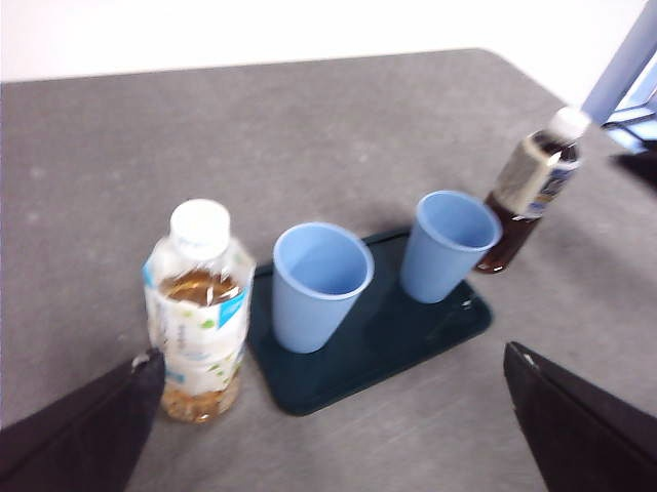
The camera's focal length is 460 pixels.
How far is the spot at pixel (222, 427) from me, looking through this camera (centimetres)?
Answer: Roughly 39 centimetres
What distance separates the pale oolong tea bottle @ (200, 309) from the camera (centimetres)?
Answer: Roughly 27 centimetres
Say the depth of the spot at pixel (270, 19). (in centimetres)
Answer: Roughly 77 centimetres
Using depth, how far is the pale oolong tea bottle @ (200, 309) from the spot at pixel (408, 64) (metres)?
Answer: Roughly 0.83 metres
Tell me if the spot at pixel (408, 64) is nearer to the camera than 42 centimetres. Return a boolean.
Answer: False
